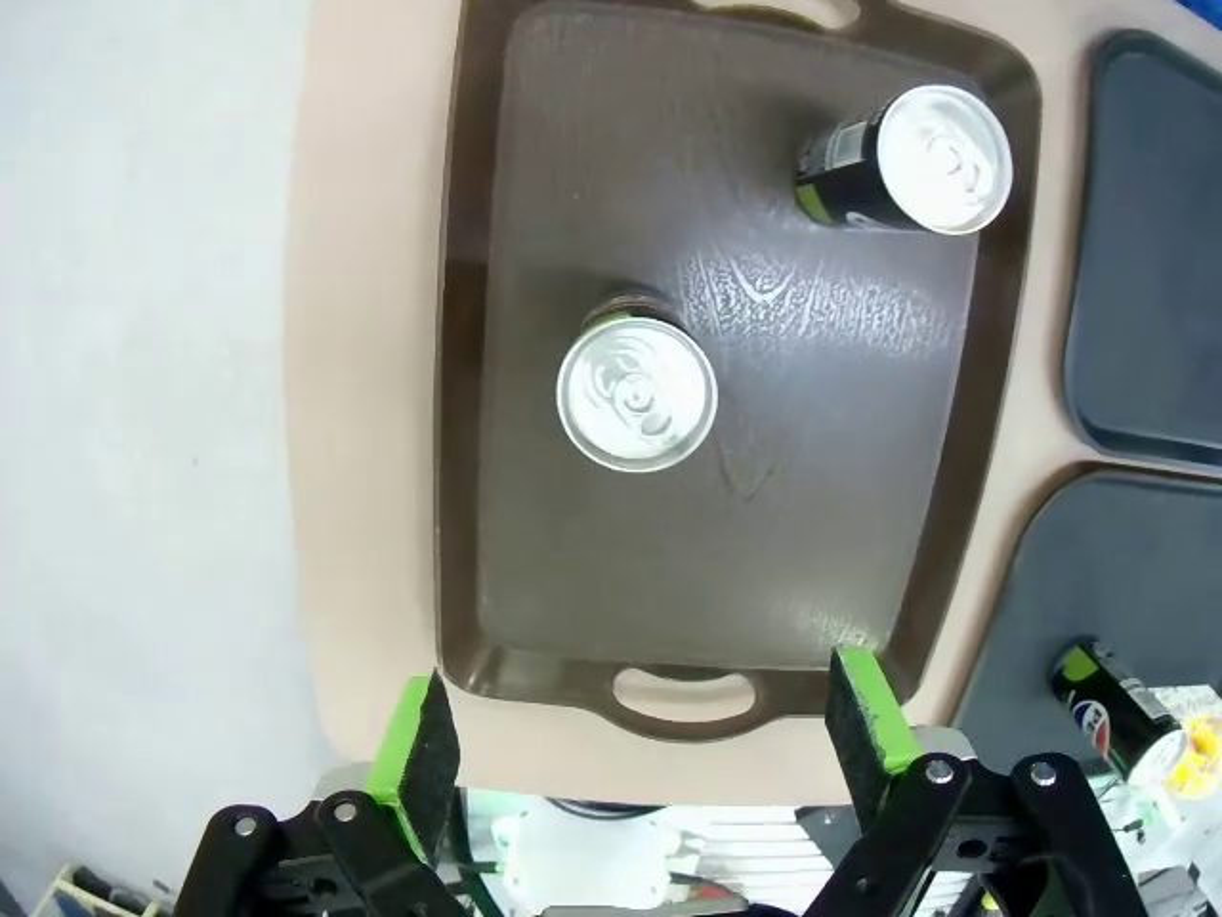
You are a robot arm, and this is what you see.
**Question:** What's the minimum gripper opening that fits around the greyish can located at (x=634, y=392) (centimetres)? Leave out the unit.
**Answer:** 5.3

